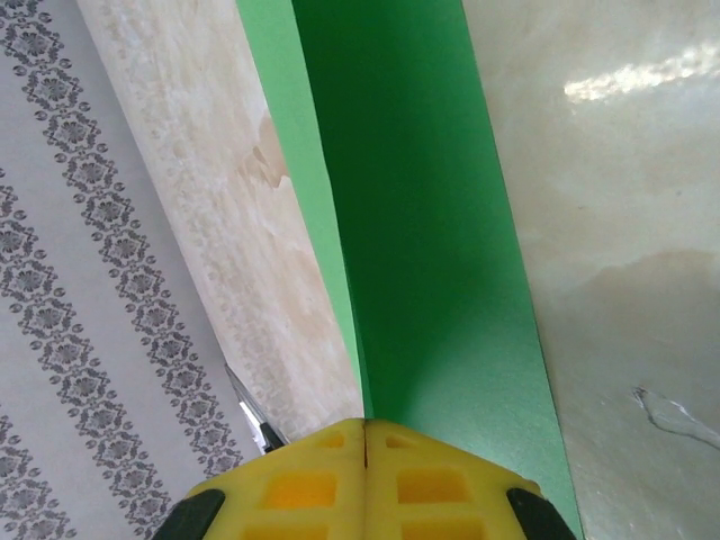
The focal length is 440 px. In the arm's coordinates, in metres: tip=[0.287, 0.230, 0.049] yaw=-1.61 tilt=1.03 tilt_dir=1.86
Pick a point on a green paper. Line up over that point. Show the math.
Green paper: at (378, 109)
Going straight down, the gripper lands at: (484, 368)
Offset right in the picture ≈ -0.043 m
Offset up in the picture ≈ 0.050 m
Picture right, in the arm's axes = (cos(yaw), sin(yaw)) = (cos(-1.61), sin(-1.61)) = (-0.039, -0.999)
Picture up, in the arm's axes = (-sin(yaw), cos(yaw)) = (0.999, -0.039)
Move = offset right × picture right + offset up × picture up = -0.043 × (-0.039, -0.999) + 0.050 × (0.999, -0.039) = (0.052, 0.041) m
Goal = tip + move = (0.287, 0.230) + (0.052, 0.041) = (0.339, 0.271) m
Distance to move = √(0.052² + 0.041²) = 0.066 m
Lined up before moving (within 0.02 m)? 0.066 ≥ 0.02, so no
